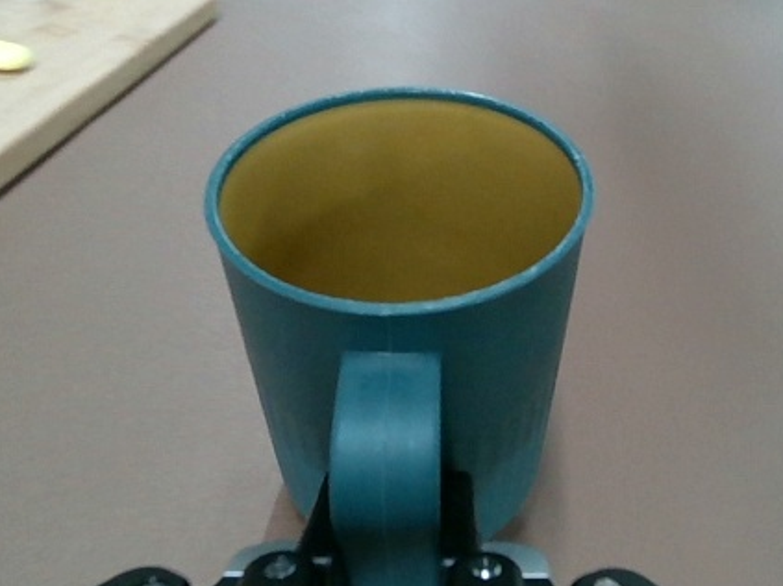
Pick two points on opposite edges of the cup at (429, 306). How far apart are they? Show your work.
True size ≈ 11.6 cm
Endpoints: (367, 92), (496, 532)
Size in pixels = √((496 - 367)² + (532 - 92)²) = 459 px
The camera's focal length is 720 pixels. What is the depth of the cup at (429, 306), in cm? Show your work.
Depth = focal length × true size / size in pixels = 720 × 11.6 / 459 = 18.2 cm
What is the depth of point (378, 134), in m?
0.181
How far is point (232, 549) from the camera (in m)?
0.191
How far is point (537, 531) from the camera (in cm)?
21.5
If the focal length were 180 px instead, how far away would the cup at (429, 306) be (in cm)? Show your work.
Depth = focal length × true size / size in pixels = 180 × 11.6 / 459 = 4.5 cm
